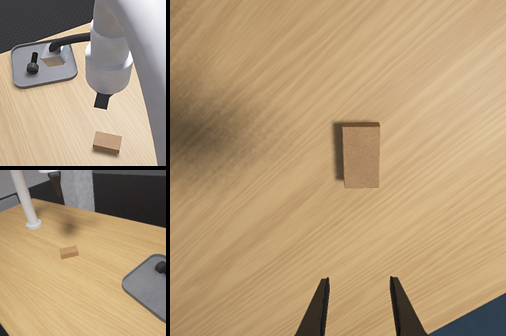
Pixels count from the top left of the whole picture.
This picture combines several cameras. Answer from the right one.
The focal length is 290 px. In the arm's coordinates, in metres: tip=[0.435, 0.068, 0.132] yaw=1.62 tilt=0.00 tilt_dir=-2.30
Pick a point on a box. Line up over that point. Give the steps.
Box: pixel (361, 154)
Going straight down, the gripper lands at: (358, 147)
Gap right in the image ~ 0.004 m
Gap up in the image ~ -0.008 m
Image right, in the arm's axes = (cos(yaw), sin(yaw)) = (cos(1.62), sin(1.62)) = (-0.049, 0.999)
Image up, in the arm's axes = (-sin(yaw), cos(yaw)) = (-0.999, -0.049)
Move = gap right * image right + gap up * image up = 0.004 * (-0.049, 0.999) + (-0.008) * (-0.999, -0.049) = (0.008, 0.004) m
Goal = tip + move = (0.435, 0.068) + (0.008, 0.004) = (0.443, 0.072) m
Distance to move = sqrt(0.008**2 + 0.004**2) = 0.009 m
Already lined up (within 0.02 m)? 0.009 < 0.02, so yes
